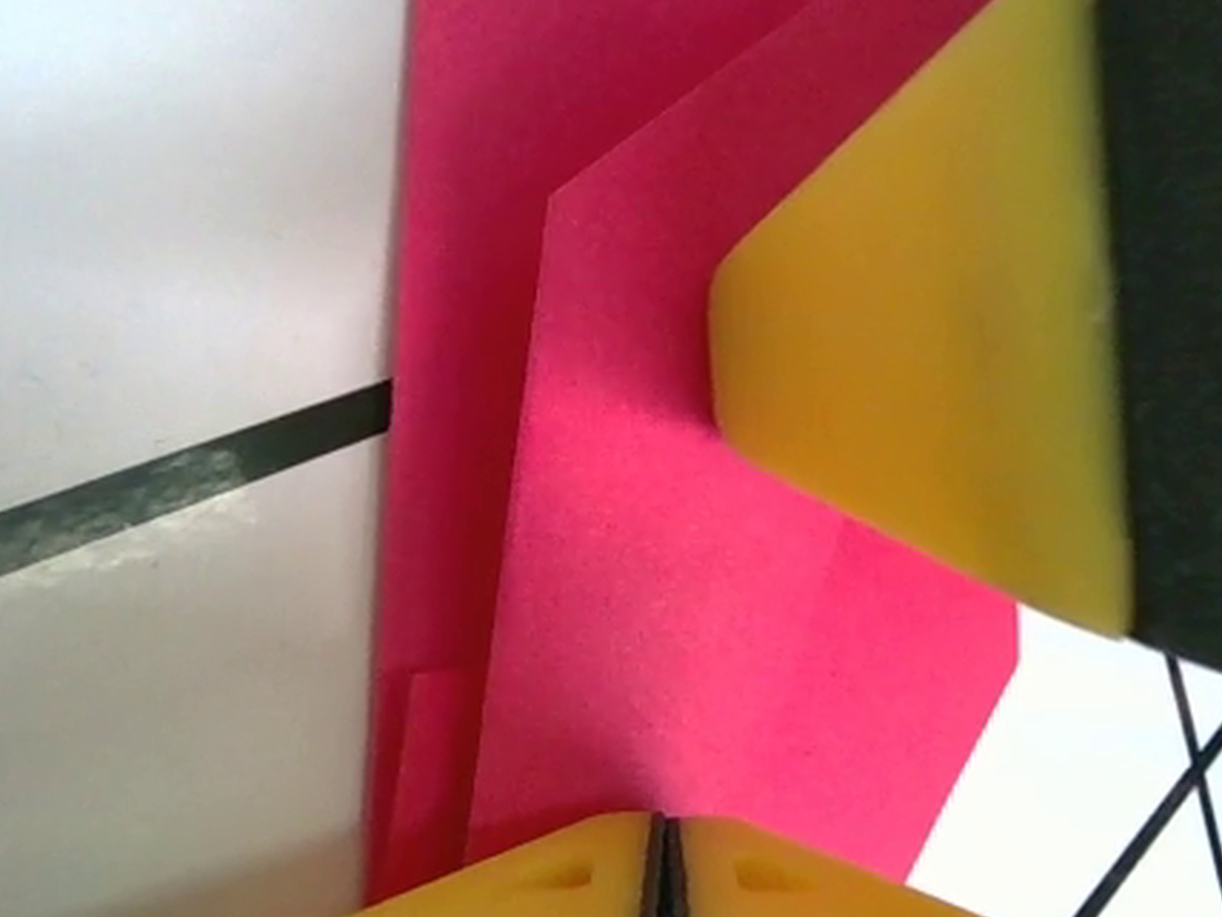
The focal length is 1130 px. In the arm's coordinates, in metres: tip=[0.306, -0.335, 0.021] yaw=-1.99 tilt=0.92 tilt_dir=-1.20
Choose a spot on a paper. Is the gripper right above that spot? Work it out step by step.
Paper: at (686, 592)
Spot straight below the gripper: (576, 844)
Gap right in the picture ≈ 0.009 m
Gap up in the picture ≈ 0.022 m
Picture right, in the arm's axes = (cos(yaw), sin(yaw)) = (cos(-1.99), sin(-1.99)) = (-0.407, -0.913)
Picture up, in the arm's axes = (-sin(yaw), cos(yaw)) = (0.913, -0.407)
Move = gap right · picture right + gap up · picture up = 0.009 · (-0.407, -0.913) + 0.022 · (0.913, -0.407) = (0.016, -0.017) m
New position = tip + move = (0.306, -0.335) + (0.016, -0.017) = (0.322, -0.352) m
Length of the move = √(0.016² + (-0.017)²) = 0.023 m
Lined up (within 0.02 m)? 0.023 ≥ 0.02, so no
